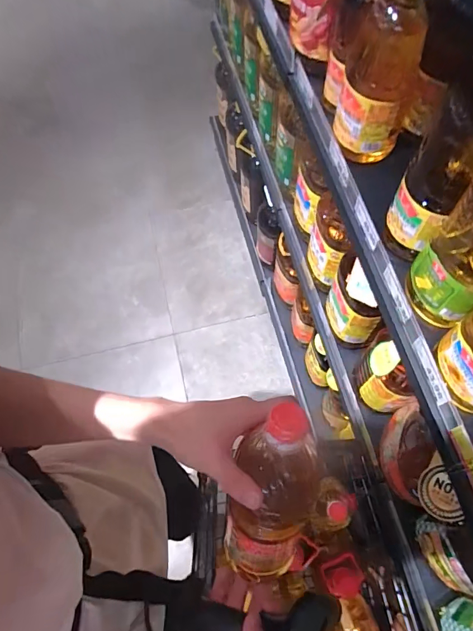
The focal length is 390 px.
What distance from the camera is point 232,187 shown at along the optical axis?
5.540 ft

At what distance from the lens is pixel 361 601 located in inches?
29.33

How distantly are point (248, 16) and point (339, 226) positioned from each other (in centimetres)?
69.4

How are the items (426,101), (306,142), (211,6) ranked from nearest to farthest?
1. (426,101)
2. (306,142)
3. (211,6)

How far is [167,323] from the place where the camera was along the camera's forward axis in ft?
5.174

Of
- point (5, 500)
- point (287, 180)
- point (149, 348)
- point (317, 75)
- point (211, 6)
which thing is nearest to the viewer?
point (5, 500)

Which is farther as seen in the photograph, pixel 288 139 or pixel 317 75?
pixel 288 139

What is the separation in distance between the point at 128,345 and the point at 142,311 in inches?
5.76

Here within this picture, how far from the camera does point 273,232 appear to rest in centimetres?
135.0

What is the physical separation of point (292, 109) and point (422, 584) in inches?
45.33

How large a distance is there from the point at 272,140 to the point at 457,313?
83.9 cm

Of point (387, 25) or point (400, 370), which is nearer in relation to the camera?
point (387, 25)

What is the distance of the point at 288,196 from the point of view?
1.168m

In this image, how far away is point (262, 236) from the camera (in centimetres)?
140.8

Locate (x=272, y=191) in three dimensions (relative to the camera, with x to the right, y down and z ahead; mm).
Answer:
(113, -378, 1260)

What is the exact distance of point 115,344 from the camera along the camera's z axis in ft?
5.229

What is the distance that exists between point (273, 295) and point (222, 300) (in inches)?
8.49

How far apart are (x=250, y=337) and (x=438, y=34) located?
1.114 metres

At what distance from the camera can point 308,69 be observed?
815mm

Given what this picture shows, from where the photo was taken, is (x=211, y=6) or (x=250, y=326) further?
(x=211, y=6)

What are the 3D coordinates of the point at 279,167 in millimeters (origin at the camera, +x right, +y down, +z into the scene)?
(119, -397, 1117)

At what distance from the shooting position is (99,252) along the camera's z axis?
70.89 inches

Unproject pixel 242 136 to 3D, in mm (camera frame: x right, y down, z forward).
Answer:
(23, -575, 1350)
